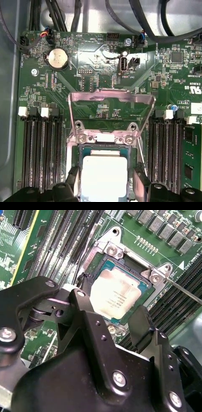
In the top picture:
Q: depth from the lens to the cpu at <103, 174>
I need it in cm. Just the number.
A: 15.9
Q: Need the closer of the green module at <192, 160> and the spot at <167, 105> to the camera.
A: green module at <192, 160>
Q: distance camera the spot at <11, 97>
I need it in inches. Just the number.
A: 6.3
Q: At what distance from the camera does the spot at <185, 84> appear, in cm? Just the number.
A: 17.6
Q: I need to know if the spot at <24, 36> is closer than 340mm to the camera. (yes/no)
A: Yes
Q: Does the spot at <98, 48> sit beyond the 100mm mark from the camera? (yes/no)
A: Yes
